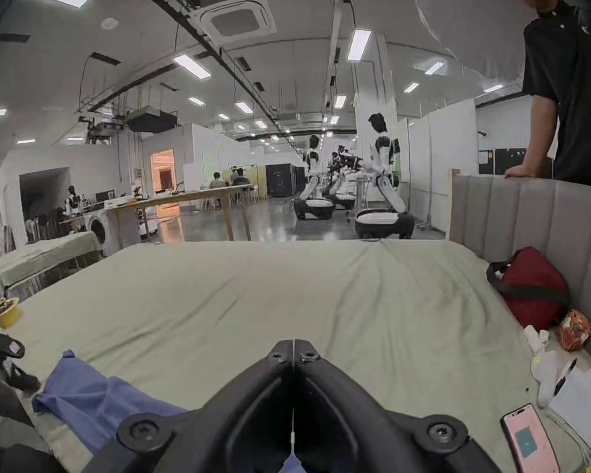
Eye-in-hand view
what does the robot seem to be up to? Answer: it looks like it's handling a piece of blue cloth on the bed, maybe to fold it or tidy up.
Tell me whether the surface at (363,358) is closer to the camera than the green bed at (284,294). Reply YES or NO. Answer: YES.
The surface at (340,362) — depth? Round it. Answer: 33 cm.
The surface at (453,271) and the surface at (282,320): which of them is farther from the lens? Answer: The surface at (453,271).
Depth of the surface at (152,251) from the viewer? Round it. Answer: 108 cm.
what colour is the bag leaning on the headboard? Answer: it's dark red with a black strap.
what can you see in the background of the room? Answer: there are some wheeled robots, a few people, a long table, a washing machine and ceiling lights.
